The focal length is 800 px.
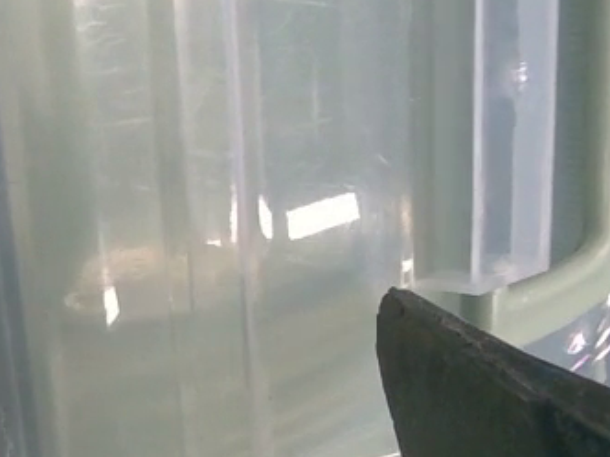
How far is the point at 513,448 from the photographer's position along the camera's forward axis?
0.099 metres

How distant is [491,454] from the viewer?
0.105m

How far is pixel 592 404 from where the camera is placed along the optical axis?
9.6 cm

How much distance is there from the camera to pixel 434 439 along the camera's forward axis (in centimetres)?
12.5

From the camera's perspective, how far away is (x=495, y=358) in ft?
0.363

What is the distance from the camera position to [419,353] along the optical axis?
0.433ft

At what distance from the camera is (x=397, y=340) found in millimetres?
142
